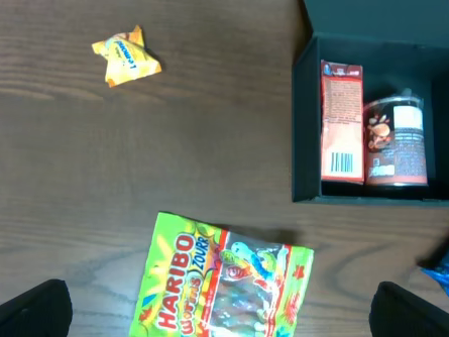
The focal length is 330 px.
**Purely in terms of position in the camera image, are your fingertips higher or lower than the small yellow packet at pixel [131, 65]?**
lower

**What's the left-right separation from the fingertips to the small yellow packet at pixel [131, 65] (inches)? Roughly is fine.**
left: 4 inches

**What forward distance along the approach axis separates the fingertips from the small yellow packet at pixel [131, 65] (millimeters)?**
330 millimeters

